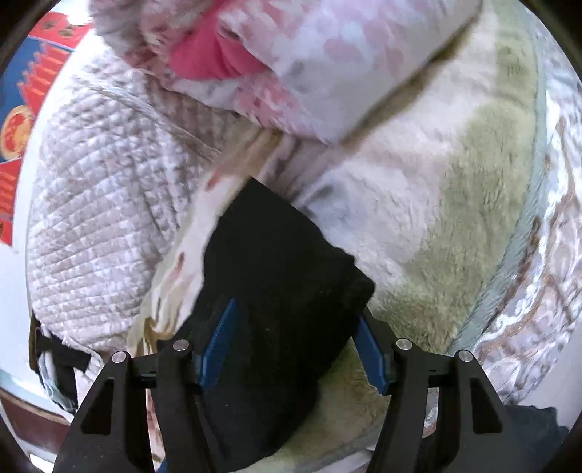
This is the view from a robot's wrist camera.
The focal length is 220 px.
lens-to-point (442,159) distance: 3.9 inches
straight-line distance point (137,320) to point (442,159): 26.5 inches
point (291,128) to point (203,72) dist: 6.8 inches
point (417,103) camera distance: 4.8 inches
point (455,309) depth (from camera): 3.4 inches
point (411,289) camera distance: 4.1 inches
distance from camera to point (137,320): 18.6 inches
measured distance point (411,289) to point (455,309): 1.1 inches
